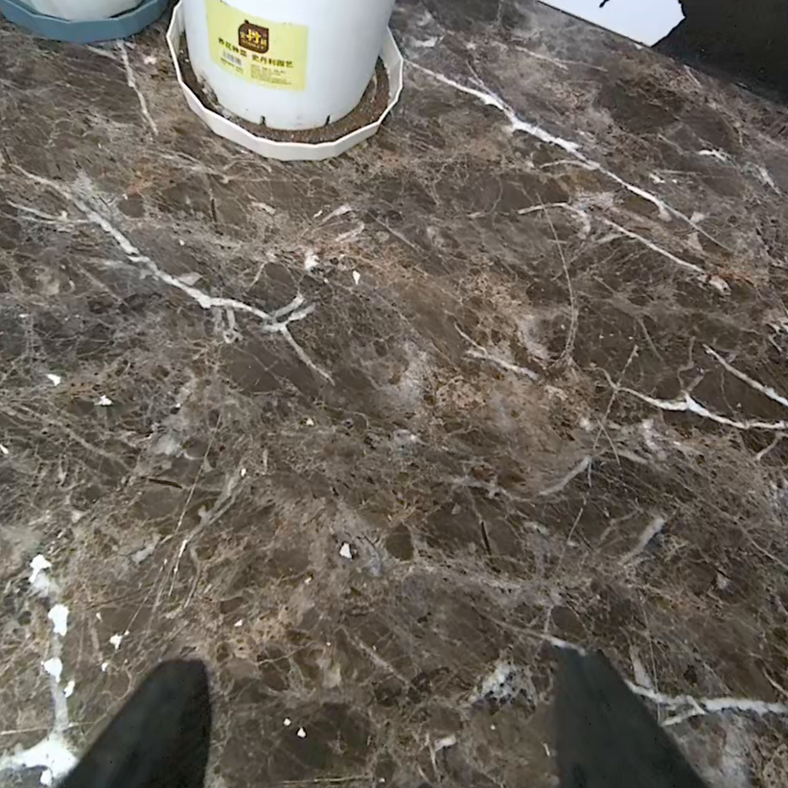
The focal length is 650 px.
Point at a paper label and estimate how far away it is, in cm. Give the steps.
Position in the image: (258, 46)
Edge pixels: (207, 29), (305, 64)
Apparent span = √((305 − 207)² + (64 − 29)²) = 104 px
Real span ≈ 6.2 cm
Distance = focal length × real span / apparent span = 650 × 6.2 / 104 = 38.8 cm
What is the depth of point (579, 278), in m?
0.455
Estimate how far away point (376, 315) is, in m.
0.406
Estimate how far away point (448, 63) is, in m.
0.521
